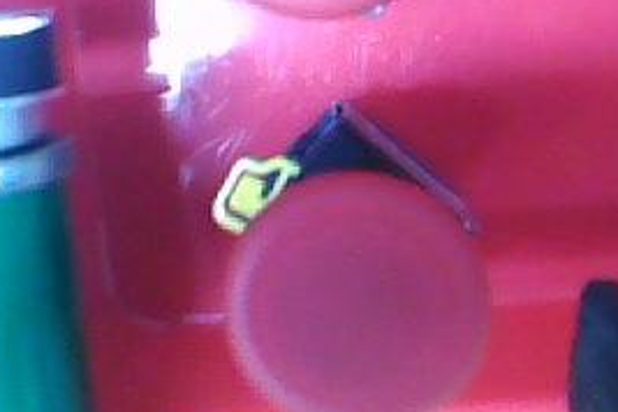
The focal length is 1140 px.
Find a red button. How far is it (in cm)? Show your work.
Location: (357, 304)
Endpoints: (230, 300), (489, 300)
Size in pixels = 489 - 230 = 259 px
Physical size ≈ 3.6 cm
Distance = focal length * physical size / size in pixels = 1140 * 3.6 / 259 = 15.8 cm
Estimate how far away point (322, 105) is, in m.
0.232
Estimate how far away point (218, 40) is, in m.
0.232
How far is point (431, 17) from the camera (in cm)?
22.8
